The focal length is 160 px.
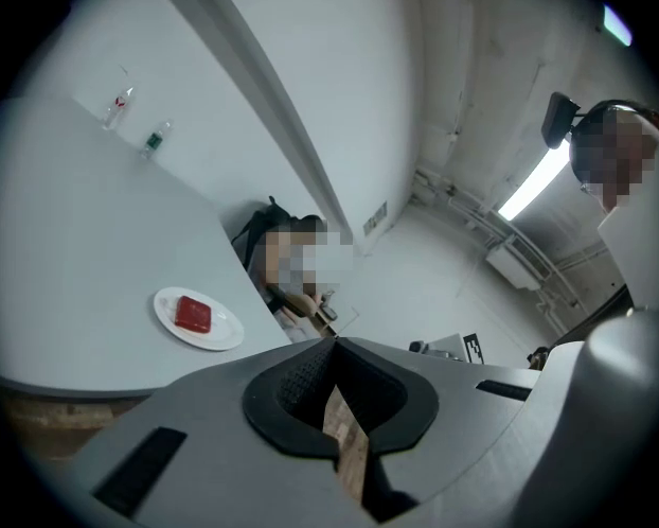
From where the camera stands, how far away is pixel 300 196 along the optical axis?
4.352 feet

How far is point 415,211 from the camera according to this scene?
2.859m

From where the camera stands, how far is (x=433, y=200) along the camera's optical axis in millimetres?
2488

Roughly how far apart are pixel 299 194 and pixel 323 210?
1.330 feet

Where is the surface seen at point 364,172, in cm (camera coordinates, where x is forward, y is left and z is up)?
(145.1, -35.7, 92.4)

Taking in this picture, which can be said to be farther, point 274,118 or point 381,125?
point 381,125

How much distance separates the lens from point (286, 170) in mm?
1065

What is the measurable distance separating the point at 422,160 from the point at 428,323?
2.627 meters

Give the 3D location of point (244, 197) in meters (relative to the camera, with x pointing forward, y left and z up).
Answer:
(0.990, 0.597, 0.461)

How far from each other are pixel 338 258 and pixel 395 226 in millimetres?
1359

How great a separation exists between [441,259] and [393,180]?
1.662m

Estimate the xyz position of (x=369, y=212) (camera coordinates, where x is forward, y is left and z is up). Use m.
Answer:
(2.060, -0.537, 0.695)

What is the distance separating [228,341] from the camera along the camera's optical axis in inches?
9.56

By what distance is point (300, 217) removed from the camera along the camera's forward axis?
1.503 metres

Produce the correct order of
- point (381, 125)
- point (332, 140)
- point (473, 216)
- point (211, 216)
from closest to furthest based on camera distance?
1. point (211, 216)
2. point (332, 140)
3. point (381, 125)
4. point (473, 216)

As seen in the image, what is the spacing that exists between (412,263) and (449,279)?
0.728 m

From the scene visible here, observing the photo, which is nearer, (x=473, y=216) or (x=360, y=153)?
(x=360, y=153)

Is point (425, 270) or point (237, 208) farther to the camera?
point (425, 270)

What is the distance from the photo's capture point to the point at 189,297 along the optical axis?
0.774ft

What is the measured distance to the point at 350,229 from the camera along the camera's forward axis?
2.045m

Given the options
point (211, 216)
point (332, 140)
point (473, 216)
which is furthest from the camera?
point (473, 216)

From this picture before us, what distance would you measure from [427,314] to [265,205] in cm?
280.9

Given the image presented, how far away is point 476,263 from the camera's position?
7.558ft
